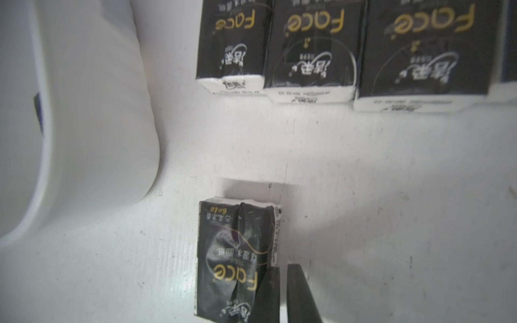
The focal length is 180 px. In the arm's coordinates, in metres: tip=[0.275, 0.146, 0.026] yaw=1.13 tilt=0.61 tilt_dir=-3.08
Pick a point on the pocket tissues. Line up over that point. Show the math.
Pocket tissues: pixel (237, 260)
Spot straight below the gripper: (282, 257)
Error right in the picture ≈ -0.014 m
Error up in the picture ≈ 0.009 m
Picture right, in the arm's axes = (cos(yaw), sin(yaw)) = (cos(1.13), sin(1.13)) = (0.427, 0.904)
Picture up, in the arm's axes = (-sin(yaw), cos(yaw)) = (-0.904, 0.427)
Move = error right × picture right + error up × picture up = -0.014 × (0.427, 0.904) + 0.009 × (-0.904, 0.427) = (-0.014, -0.009) m
Target = tip + move = (0.275, 0.146) + (-0.014, -0.009) = (0.261, 0.137) m
Length of the move = √((-0.014)² + (-0.009)²) = 0.017 m
Lined up to begin with (within 0.02 m)? 0.017 < 0.02, so yes
